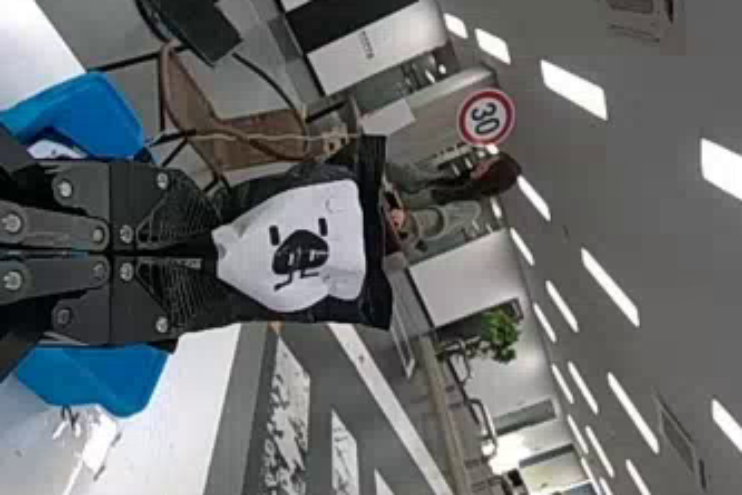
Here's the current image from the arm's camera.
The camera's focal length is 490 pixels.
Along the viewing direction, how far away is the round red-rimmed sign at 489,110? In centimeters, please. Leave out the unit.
380.9

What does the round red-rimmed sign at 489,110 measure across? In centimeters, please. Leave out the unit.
45.0

